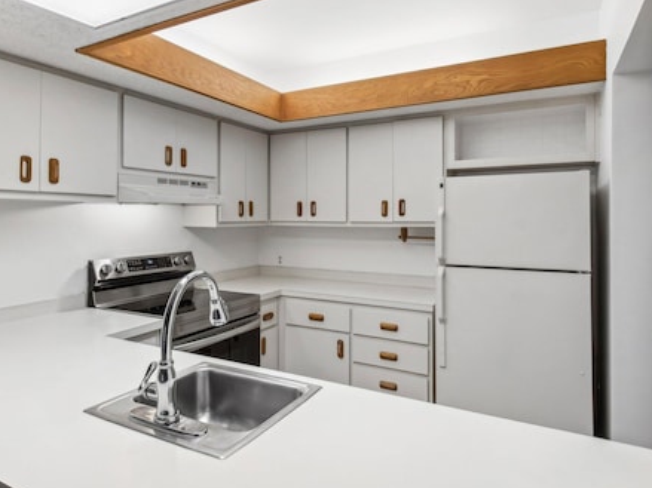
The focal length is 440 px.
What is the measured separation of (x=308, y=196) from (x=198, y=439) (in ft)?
8.25

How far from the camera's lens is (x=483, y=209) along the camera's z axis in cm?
239

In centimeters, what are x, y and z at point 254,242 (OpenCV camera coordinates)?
(-65, -2, 395)

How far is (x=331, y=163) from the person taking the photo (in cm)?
333

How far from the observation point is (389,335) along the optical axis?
9.33 feet

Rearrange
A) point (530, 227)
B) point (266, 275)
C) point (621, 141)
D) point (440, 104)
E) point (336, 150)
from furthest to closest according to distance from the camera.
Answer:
point (266, 275) → point (336, 150) → point (440, 104) → point (530, 227) → point (621, 141)

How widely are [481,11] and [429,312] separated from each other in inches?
68.5

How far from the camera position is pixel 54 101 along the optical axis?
2.09 m

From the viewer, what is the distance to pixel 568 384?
2.22 m

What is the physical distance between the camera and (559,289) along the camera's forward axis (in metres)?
2.23

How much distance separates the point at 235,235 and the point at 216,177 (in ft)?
2.35

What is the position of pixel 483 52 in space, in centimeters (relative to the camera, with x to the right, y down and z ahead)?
(97, -119, 268)

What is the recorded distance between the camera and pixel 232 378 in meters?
1.51

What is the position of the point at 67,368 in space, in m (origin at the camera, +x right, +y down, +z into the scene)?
(-0.89, 0.43, 1.52)

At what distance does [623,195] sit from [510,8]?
1217 millimetres

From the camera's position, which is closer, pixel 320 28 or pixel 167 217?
pixel 320 28

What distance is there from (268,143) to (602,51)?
7.80 ft

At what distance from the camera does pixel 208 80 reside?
249 centimetres

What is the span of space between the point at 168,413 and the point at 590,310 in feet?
6.46

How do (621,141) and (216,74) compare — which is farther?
(216,74)

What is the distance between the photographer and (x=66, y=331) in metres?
2.01

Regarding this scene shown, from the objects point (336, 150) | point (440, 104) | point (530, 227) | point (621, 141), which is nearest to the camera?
point (621, 141)

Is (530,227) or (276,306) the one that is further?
(276,306)
